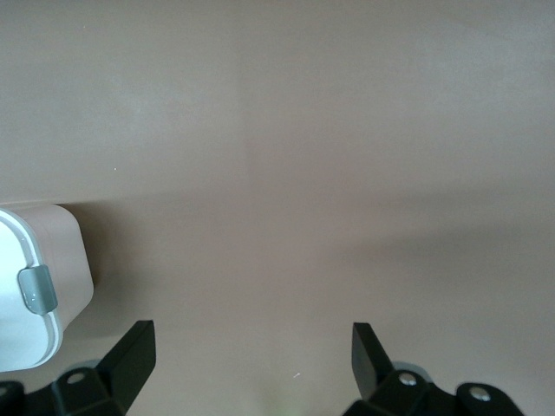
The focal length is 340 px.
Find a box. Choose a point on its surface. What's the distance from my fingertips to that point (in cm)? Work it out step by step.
Where the fingertips would meet: pixel (257, 331), depth ≈ 16.4 cm
Box: pixel (39, 286), depth ≈ 43.4 cm
Forward = object depth − fingertip depth = 43.4 − 16.4 = 27.0 cm
Right of the fingertips ≈ -30.3 cm
Down from the fingertips ≈ 4.1 cm
Total distance = √(forward² + right² + down²) = √(27.0² + (-30.3)² + 4.1²) = 40.8 cm
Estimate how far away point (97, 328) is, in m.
0.627
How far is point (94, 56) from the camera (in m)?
0.522
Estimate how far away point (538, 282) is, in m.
0.585
